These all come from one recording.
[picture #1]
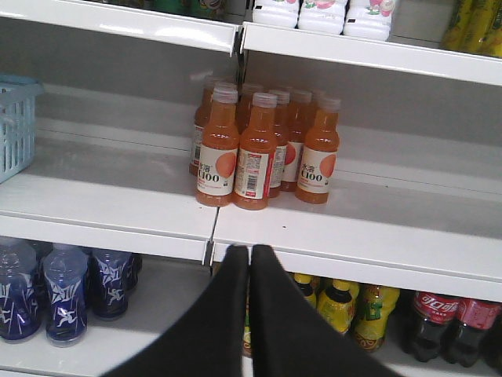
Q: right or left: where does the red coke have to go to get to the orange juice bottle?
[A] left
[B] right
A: A
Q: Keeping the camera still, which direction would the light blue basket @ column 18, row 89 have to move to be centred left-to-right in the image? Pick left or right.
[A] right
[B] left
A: A
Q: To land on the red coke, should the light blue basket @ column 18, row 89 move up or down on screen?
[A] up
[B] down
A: B
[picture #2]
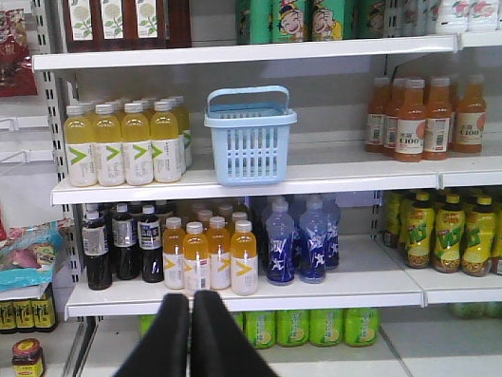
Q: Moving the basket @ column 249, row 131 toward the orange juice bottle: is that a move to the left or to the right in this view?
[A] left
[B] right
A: B
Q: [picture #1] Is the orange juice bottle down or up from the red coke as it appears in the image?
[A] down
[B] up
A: B
